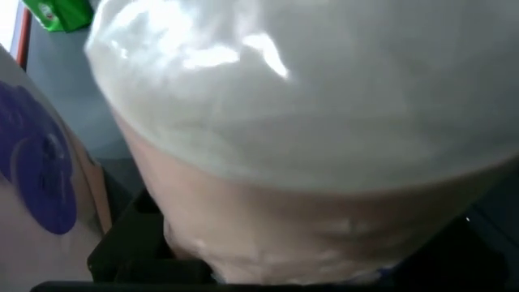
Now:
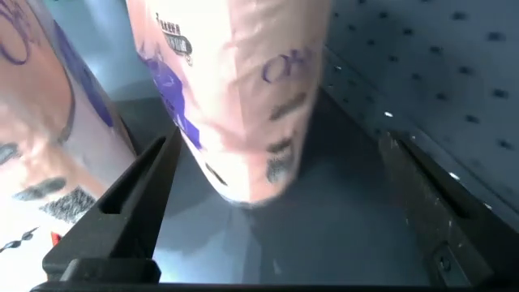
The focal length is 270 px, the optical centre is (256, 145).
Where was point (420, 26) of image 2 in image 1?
out of view
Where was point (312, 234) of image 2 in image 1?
out of view
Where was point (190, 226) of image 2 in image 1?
out of view
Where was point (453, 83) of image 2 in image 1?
out of view
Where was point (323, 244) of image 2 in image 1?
out of view
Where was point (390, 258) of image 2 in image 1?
out of view
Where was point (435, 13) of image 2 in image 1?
out of view
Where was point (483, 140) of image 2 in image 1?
out of view
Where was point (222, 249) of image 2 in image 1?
out of view
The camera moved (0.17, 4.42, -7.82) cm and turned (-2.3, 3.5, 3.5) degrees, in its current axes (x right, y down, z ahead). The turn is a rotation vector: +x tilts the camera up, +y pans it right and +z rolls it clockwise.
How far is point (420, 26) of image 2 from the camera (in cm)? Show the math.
Same point in image 1: out of view, so can't triangulate
Estimated depth ≈ 20.3 cm
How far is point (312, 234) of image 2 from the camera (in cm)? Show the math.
Same point in image 1: out of view, so can't triangulate
Estimated depth ≈ 22.2 cm
